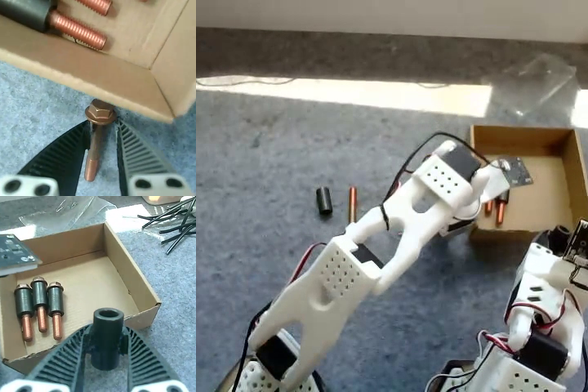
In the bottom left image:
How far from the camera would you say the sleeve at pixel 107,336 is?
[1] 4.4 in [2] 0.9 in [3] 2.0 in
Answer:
1
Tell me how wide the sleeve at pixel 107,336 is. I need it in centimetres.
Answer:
1.9 cm
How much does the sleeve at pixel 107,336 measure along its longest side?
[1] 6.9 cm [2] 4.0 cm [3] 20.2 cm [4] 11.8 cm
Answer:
2
